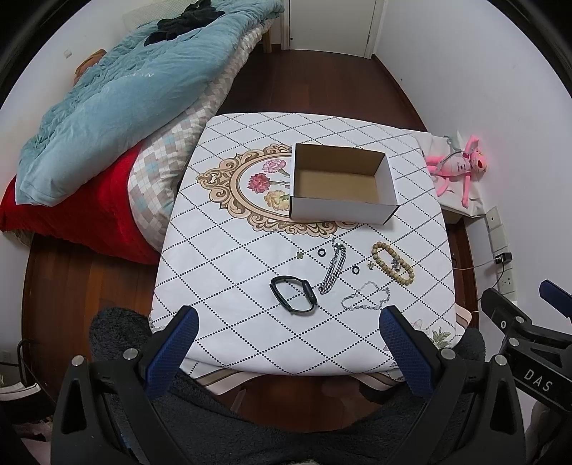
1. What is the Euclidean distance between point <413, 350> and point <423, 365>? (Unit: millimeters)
10mm
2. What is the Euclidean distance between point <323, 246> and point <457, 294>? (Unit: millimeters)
822mm
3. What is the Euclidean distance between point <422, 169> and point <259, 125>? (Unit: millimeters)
404mm
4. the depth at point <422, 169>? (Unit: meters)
0.432m
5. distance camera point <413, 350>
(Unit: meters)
0.073m
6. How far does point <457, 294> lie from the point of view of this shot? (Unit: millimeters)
741mm
